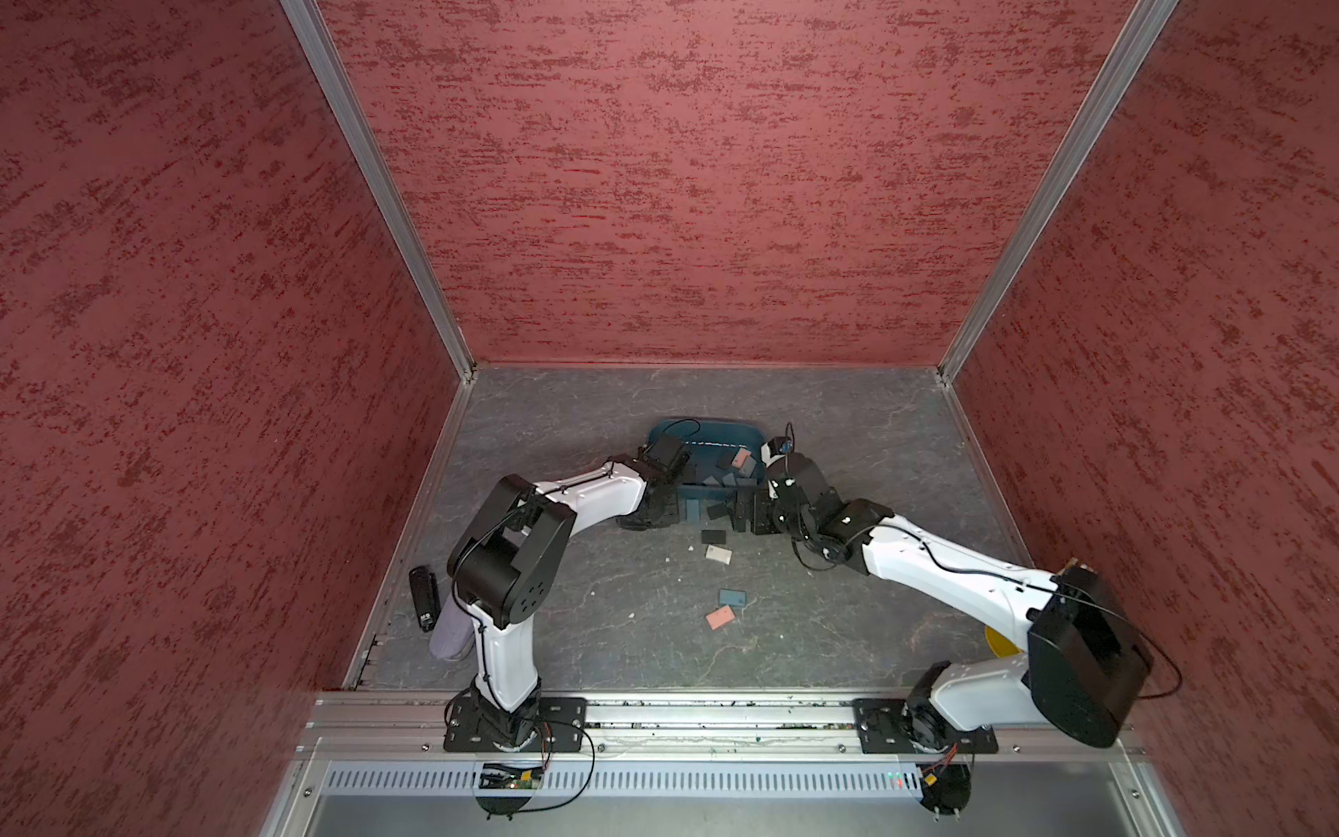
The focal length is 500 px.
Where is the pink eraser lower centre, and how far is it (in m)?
(724, 616), 0.854 m
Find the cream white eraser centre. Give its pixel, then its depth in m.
(717, 552), 0.930 m
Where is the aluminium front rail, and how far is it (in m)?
(622, 729), 0.766 m
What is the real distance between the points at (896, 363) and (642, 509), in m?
0.846
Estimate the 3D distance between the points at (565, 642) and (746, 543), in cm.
35.9
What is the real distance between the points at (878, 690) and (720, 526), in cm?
36.9
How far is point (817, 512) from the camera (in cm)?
65.0
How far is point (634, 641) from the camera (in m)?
0.838
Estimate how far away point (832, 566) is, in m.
0.611
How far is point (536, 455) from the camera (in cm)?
107.7
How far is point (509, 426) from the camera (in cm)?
112.0
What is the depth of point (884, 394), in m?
1.188
